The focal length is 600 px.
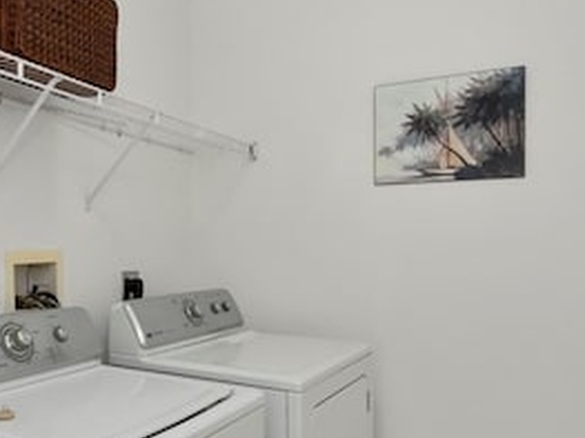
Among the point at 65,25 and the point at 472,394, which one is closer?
the point at 65,25

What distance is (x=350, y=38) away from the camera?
2.63 m

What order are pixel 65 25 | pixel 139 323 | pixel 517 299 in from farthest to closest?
pixel 517 299, pixel 139 323, pixel 65 25

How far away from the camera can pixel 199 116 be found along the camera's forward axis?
2847 millimetres

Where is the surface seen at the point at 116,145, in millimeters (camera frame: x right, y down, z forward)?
(-690, -290, 2294)

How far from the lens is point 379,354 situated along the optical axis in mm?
2511

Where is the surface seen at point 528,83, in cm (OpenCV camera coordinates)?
(76, -45, 243)

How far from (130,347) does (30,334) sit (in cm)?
39

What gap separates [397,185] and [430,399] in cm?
82

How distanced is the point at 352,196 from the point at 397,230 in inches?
8.5

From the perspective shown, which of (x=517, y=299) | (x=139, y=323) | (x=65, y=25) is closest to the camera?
(x=65, y=25)

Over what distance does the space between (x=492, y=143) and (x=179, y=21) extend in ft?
4.61

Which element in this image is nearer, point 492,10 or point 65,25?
point 65,25

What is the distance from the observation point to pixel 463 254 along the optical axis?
244 centimetres

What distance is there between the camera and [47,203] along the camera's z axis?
1.90 m

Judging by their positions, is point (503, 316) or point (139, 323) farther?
point (503, 316)

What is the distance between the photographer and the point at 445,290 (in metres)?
2.46

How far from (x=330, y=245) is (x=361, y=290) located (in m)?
0.22

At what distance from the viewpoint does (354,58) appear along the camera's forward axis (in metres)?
2.62

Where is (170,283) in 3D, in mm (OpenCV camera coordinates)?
(-544, 285, 2602)

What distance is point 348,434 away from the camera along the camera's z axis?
1.98 meters

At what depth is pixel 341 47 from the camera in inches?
104

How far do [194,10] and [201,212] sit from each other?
0.96 metres
